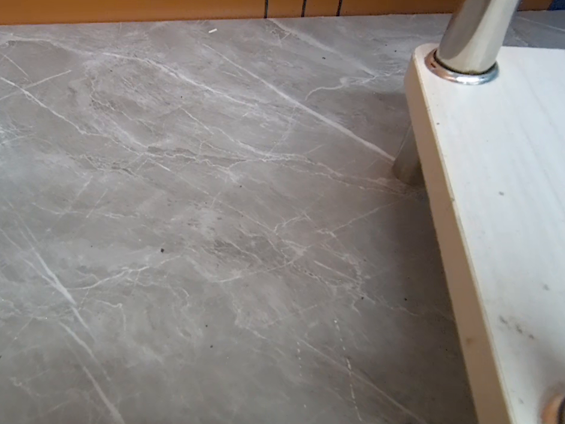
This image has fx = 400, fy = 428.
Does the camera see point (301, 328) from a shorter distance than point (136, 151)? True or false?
True
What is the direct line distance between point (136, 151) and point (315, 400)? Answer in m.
0.176 meters
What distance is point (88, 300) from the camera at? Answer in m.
0.182 meters
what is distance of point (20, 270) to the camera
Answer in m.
0.187 meters
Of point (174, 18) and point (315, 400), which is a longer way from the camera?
Point (174, 18)
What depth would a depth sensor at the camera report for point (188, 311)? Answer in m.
0.186 meters
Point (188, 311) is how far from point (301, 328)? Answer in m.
0.052 meters
